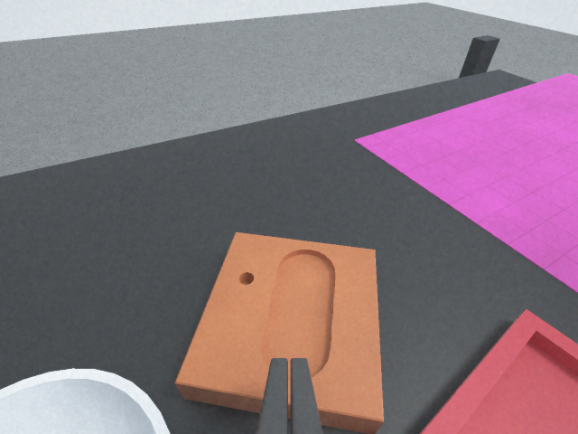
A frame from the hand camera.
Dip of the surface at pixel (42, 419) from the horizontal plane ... 56 degrees
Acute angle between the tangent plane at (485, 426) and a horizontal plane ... 0 degrees
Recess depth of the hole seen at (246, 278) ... 0.007 m
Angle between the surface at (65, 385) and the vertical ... 15 degrees
